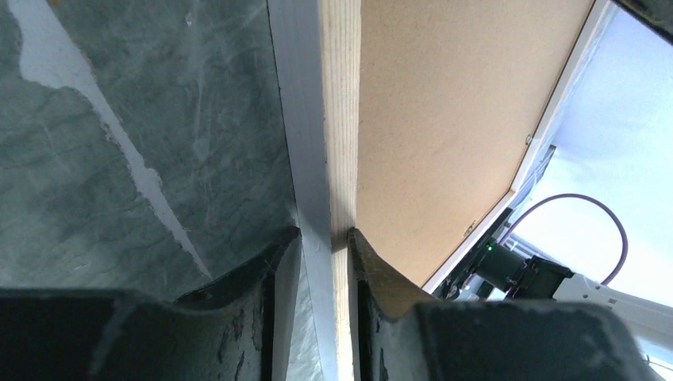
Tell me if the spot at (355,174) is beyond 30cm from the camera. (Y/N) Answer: N
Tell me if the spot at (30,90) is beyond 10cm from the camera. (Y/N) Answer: N
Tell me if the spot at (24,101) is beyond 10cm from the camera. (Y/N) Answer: N
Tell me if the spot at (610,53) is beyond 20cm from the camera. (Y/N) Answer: Y
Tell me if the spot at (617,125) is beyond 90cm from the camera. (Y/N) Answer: N
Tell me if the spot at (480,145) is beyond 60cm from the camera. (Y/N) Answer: N
